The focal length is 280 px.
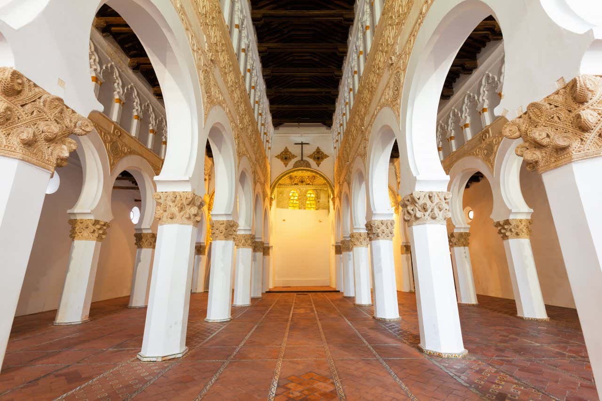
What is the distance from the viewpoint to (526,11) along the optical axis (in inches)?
83.2

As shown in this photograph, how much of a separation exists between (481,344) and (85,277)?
7612 mm

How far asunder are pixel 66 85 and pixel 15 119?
1.57 ft

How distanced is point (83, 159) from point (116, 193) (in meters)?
5.44

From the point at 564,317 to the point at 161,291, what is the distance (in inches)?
324

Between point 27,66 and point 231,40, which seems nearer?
point 27,66

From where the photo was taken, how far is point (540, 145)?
1.99 metres

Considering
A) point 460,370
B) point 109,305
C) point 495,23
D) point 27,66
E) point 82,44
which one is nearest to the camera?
point 27,66

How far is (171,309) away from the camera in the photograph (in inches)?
143

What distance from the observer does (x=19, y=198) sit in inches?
69.4

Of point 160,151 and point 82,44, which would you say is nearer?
point 82,44

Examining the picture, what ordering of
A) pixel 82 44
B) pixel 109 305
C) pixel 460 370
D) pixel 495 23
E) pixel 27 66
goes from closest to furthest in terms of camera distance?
pixel 27 66, pixel 82 44, pixel 460 370, pixel 495 23, pixel 109 305

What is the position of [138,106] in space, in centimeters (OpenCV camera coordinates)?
(-459, -265, 798)

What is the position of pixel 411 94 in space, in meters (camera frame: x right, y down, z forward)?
(1.62, -1.56, 4.12)

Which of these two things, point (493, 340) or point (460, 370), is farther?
point (493, 340)

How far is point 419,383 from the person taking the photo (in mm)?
2748

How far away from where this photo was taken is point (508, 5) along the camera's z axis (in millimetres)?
2322

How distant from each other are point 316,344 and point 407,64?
4441mm

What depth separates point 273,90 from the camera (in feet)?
42.6

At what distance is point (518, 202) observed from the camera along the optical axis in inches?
258

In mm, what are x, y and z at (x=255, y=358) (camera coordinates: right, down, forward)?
(-575, 2002, 3568)

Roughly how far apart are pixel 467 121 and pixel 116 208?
12590 mm

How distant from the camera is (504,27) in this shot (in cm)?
236
